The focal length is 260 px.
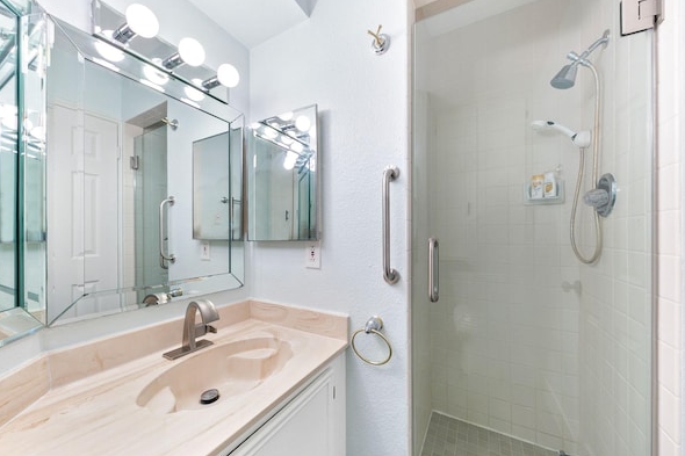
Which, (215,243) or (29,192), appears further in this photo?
(215,243)

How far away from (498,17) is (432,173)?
0.71 meters

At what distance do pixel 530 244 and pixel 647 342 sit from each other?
53 cm

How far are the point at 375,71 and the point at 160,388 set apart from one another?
1.37 m

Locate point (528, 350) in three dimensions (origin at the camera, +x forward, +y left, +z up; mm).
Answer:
(1203, -859, -572)

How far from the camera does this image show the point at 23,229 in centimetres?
65

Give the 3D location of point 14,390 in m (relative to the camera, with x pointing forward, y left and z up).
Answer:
(0.60, 0.79, -0.39)

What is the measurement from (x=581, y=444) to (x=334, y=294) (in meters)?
1.15

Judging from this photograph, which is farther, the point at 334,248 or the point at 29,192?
the point at 334,248

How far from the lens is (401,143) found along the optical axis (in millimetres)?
1014

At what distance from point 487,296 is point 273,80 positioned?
58.9 inches

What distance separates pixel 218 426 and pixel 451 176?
3.99 ft

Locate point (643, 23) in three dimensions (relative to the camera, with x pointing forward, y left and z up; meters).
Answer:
(0.71, -0.79, 0.53)

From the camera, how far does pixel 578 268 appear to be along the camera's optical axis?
43.4 inches

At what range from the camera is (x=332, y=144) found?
1.15m

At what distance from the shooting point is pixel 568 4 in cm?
109

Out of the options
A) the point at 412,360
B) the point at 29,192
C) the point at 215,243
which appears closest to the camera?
the point at 29,192

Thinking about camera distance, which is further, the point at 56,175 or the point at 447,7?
the point at 447,7

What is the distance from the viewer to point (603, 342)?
3.18 feet

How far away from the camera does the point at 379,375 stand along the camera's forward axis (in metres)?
1.03

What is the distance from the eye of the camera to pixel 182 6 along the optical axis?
43.6 inches

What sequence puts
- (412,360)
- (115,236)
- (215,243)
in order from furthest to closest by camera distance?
1. (215,243)
2. (412,360)
3. (115,236)

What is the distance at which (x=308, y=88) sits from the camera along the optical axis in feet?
4.03
